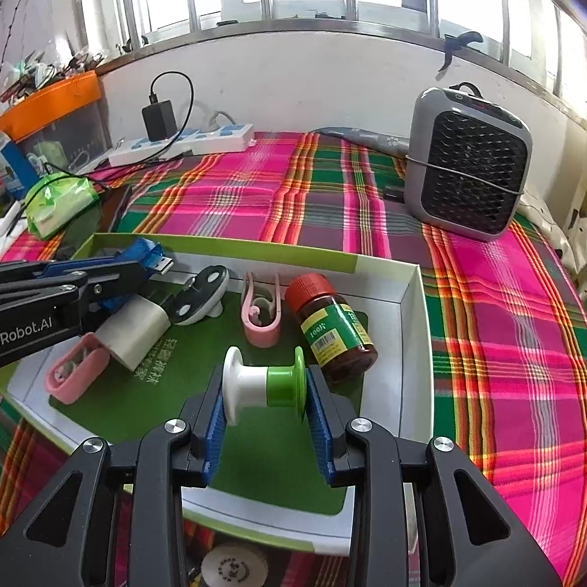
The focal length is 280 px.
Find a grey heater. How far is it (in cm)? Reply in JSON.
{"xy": [468, 160], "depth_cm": 15.3}
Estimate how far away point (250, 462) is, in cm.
11.4
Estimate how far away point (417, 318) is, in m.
0.129
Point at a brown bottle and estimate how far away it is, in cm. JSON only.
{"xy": [342, 347], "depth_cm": 11.6}
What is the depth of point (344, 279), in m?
0.161
